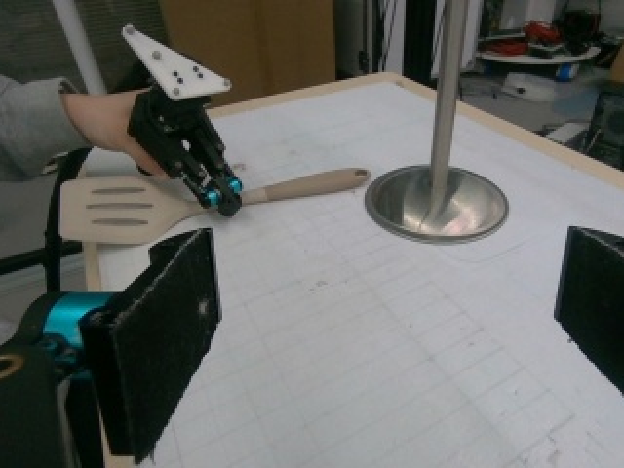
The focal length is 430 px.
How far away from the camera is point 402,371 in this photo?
0.278 metres

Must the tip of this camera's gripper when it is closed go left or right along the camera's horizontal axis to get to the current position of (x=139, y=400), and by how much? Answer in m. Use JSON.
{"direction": "left", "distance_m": 0.044}

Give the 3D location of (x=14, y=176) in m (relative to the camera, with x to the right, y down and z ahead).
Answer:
(-0.302, -0.059, 0.453)

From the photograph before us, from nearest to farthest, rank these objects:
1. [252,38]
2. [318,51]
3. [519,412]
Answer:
[519,412]
[252,38]
[318,51]

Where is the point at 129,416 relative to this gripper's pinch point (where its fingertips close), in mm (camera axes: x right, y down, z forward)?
(-44, 21, -46)

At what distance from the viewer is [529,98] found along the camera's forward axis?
2531 mm

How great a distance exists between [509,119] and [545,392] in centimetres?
237.1

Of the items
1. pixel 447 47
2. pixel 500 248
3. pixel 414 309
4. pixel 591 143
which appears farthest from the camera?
pixel 591 143

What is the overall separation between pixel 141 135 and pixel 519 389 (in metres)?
0.377

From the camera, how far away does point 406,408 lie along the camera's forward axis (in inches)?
10.10

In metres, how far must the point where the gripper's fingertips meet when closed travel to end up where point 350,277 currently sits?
0.247

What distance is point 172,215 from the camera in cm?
45.1

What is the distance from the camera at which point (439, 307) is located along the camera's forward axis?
32.0 cm

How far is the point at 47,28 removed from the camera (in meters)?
2.369

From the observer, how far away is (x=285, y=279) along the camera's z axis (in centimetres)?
36.0

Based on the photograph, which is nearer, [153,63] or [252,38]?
[153,63]

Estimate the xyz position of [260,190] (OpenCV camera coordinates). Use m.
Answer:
(-0.054, -0.047, 0.457)

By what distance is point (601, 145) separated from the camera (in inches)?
61.68

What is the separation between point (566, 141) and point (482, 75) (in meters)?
1.472

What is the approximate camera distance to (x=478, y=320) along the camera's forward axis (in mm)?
306

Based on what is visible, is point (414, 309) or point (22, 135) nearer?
point (414, 309)

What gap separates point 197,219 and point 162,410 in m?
0.385

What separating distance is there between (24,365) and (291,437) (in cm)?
21.7

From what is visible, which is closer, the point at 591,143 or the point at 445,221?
the point at 445,221

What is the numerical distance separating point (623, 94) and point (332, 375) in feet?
5.655

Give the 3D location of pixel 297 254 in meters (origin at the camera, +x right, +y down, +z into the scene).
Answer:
(-0.012, 0.019, 0.385)

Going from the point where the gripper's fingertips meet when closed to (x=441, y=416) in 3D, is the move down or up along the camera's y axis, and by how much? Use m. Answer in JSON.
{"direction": "down", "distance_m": 0.104}
